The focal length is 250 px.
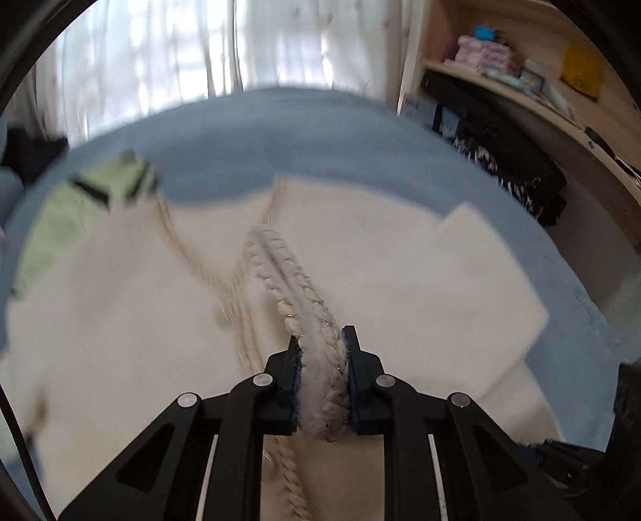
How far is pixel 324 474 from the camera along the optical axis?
129 mm

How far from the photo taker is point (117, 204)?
25.9 centimetres

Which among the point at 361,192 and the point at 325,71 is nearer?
the point at 361,192

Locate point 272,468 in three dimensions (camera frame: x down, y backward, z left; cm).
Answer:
(13.5, -12.8, 3.2)

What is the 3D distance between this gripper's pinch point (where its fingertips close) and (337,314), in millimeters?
88

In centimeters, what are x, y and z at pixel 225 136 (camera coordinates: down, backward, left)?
(-30.2, -46.5, 20.7)

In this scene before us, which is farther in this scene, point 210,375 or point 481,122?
point 481,122

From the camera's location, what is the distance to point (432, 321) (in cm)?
21.8

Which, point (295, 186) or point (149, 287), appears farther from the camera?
point (295, 186)

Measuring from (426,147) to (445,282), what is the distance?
17.87 inches

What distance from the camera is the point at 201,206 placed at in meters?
0.312

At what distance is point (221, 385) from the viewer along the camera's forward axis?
0.167 m

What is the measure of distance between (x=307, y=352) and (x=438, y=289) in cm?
19.6

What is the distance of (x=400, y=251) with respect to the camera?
277 mm

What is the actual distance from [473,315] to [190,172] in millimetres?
472

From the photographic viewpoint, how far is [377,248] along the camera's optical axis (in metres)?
0.277

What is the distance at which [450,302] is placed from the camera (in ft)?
0.765

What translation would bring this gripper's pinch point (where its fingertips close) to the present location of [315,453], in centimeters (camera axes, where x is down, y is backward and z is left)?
(9.3, -1.0, 0.2)

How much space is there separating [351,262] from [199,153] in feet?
1.268

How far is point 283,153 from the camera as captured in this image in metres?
0.428

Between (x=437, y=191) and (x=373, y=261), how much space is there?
24.2 centimetres

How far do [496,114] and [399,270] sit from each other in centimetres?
87.3

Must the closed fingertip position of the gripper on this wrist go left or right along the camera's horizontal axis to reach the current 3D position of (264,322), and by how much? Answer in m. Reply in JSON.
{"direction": "left", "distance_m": 0.046}

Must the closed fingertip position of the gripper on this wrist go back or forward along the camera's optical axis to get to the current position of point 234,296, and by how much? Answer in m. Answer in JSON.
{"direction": "forward", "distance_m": 0.091}

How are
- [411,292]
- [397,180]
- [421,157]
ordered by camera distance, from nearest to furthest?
1. [411,292]
2. [397,180]
3. [421,157]

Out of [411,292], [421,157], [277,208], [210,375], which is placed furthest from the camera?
[421,157]

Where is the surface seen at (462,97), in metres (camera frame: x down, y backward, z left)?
(-0.686, -0.675, -0.568)
